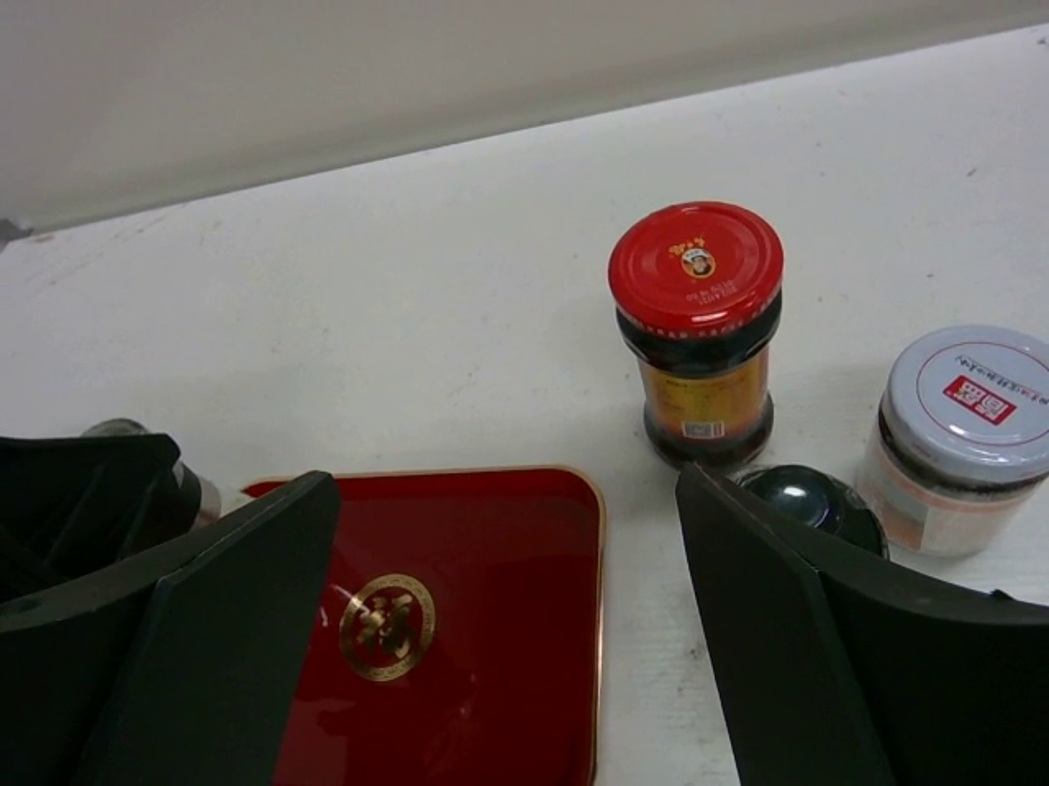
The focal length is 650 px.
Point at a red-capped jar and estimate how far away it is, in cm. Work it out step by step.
Location: (697, 269)
Edges: (622, 333), (774, 333)
Apparent size = 774 − 622 = 152 px
Actual size ≈ 6.0 cm
Distance = focal length × actual size ÷ apparent size = 650 × 6.0 ÷ 152 = 25.7 cm
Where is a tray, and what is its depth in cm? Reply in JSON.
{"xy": [453, 664], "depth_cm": 32.1}
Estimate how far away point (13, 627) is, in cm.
6.3
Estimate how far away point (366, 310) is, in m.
0.48
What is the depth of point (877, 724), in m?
0.06
